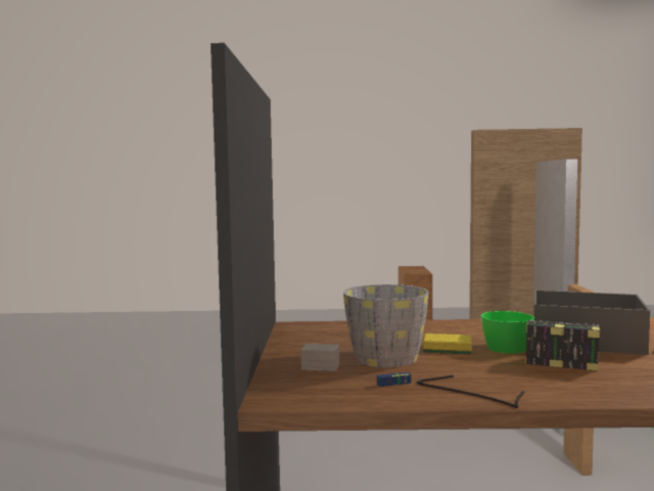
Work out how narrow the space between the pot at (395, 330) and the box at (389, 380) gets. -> Approximately 8 centimetres.
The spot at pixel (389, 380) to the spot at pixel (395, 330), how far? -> Approximately 11 centimetres.
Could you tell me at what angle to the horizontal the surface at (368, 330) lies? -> Approximately 80 degrees.
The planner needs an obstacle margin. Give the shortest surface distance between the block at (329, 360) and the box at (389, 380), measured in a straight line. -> Approximately 10 centimetres.
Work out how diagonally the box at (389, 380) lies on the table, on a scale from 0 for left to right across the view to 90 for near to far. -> Approximately 15 degrees.
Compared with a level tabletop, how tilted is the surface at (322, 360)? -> Approximately 90 degrees.
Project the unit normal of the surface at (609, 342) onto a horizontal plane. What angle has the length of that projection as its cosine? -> Approximately 0 degrees.
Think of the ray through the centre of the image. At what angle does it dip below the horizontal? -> Approximately 6 degrees.
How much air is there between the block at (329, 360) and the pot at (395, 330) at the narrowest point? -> Approximately 3 centimetres.
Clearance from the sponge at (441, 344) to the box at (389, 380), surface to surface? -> Approximately 18 centimetres.
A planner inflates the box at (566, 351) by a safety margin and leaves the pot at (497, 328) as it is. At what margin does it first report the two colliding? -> Approximately 2 centimetres.
